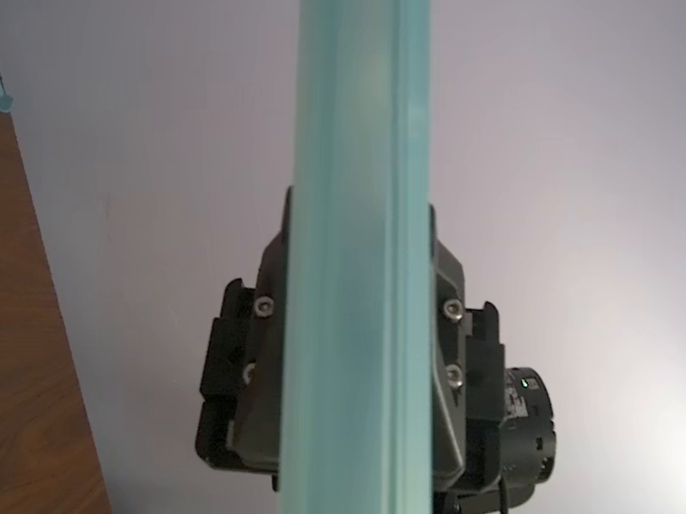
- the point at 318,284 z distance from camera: 3.1 in
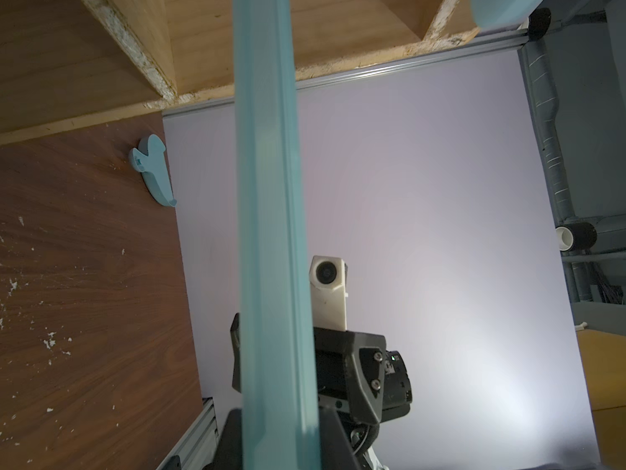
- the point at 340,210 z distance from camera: 28.5 in
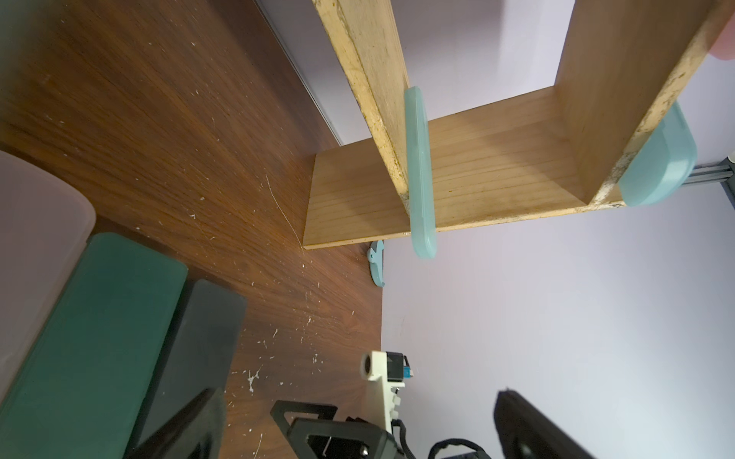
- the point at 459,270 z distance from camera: 32.4 in
